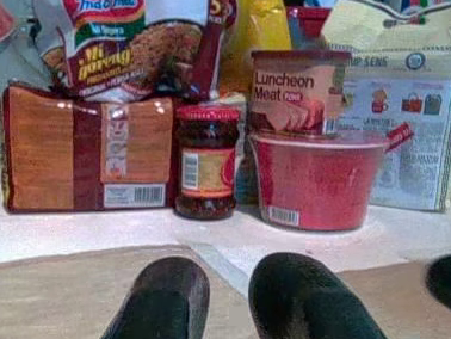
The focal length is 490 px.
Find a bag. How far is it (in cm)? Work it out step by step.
Location: (131, 30)
Edge pixels: (41, 23), (223, 23)
Size in the image = 223 - 41 = 182 px
True size ~ 16.6 cm
Depth = focal length * true size / size in the image = 490 * 16.6 / 182 = 44.7 cm
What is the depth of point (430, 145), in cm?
47.5
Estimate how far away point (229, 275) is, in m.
0.34
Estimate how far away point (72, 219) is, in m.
0.46
